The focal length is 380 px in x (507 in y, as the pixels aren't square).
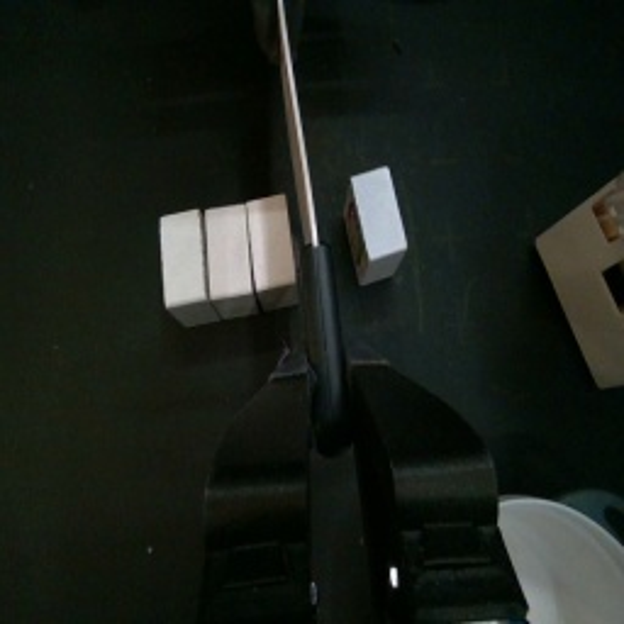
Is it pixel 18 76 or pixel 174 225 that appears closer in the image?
pixel 174 225

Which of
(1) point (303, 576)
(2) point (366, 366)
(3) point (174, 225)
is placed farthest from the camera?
(3) point (174, 225)

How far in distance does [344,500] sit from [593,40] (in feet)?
1.048

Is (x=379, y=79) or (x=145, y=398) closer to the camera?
(x=145, y=398)

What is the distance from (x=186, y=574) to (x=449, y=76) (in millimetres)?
304

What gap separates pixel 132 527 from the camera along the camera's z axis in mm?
213

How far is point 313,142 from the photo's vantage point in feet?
0.884

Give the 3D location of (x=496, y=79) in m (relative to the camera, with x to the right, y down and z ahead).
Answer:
(0.138, -0.131, 0.284)

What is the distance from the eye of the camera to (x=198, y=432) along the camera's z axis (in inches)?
8.85

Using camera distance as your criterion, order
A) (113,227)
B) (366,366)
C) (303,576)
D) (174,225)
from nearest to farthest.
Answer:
(303,576) < (366,366) < (174,225) < (113,227)

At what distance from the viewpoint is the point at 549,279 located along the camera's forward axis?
248 millimetres

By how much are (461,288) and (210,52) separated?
0.736 ft

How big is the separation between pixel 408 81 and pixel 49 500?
1.022ft

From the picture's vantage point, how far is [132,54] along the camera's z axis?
11.31 inches

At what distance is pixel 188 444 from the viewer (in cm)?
22.3

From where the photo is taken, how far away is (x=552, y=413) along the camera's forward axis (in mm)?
228

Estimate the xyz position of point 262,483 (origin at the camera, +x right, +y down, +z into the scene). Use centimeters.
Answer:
(-0.9, 2.4, 7.1)

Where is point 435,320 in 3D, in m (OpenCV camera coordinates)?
(0.078, 0.004, 0.241)

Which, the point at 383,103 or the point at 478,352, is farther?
the point at 383,103

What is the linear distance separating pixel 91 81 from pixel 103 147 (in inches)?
1.83

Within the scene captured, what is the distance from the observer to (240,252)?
0.674ft

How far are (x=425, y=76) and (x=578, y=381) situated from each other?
189 millimetres

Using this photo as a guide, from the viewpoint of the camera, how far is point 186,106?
0.277 m
